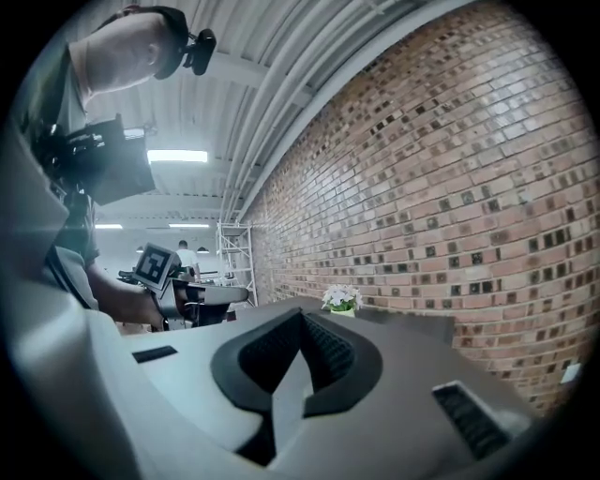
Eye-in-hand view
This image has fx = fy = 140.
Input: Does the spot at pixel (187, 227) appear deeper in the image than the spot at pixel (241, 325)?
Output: yes
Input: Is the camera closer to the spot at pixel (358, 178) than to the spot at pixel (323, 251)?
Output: yes
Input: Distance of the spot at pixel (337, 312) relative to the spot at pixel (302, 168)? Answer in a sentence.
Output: That's roughly 123.7cm.
